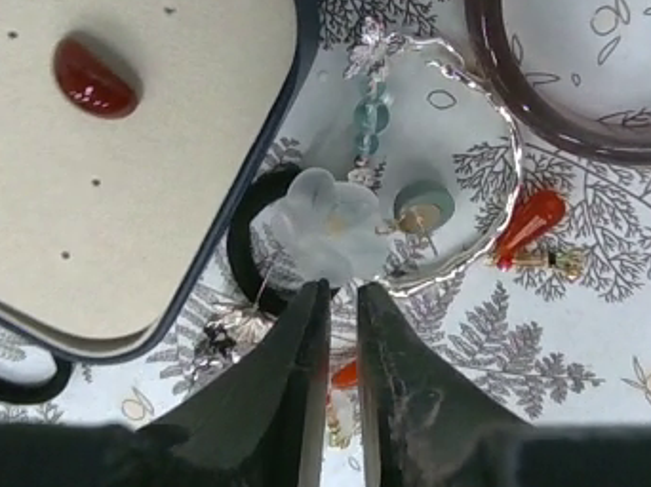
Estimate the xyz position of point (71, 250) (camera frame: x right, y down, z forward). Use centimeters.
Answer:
(-5.6, 0.1, 16.5)

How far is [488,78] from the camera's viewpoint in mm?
165

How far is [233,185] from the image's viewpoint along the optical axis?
0.157m

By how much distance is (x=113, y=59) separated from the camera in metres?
0.143

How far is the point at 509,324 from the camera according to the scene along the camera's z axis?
19.4cm

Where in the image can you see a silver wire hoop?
(509, 149)

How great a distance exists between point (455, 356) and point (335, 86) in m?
0.080

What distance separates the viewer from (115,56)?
143 millimetres

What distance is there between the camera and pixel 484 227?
0.184m

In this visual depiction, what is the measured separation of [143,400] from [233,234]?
0.065 m

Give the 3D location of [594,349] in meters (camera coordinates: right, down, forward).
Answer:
(0.070, 0.027, 0.194)

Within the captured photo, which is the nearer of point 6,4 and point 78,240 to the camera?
point 6,4

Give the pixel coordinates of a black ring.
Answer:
[250, 253]

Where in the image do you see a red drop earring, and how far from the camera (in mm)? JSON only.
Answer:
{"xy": [532, 229], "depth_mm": 177}

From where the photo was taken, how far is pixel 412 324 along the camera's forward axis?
199 mm

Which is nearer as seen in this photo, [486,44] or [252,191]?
[486,44]

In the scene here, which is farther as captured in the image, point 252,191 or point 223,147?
point 252,191

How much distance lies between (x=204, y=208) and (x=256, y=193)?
3.2 cm

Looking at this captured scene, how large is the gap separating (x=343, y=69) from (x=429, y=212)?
0.040m

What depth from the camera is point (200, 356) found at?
210 millimetres
